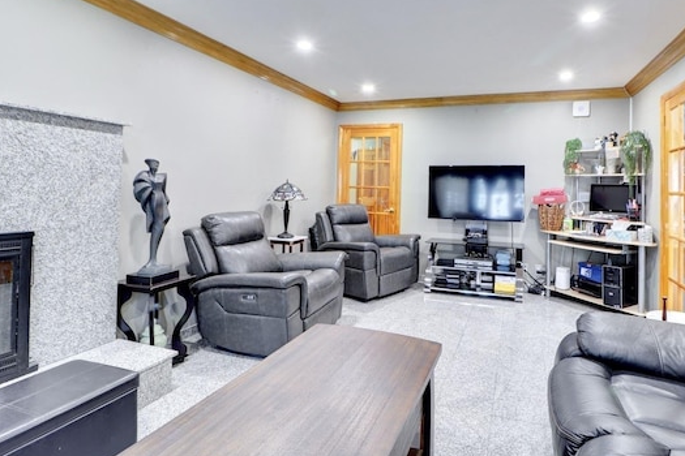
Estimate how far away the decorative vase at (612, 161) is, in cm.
447.7
